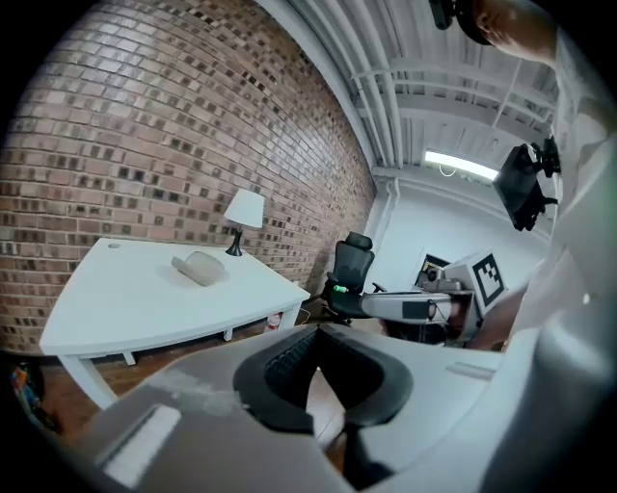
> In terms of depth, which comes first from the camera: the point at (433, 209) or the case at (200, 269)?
the case at (200, 269)
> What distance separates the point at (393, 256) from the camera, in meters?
2.65 m
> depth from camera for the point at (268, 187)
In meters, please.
0.93 m
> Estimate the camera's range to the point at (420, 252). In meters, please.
2.41 m
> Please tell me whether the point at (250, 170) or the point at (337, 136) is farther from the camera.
the point at (337, 136)
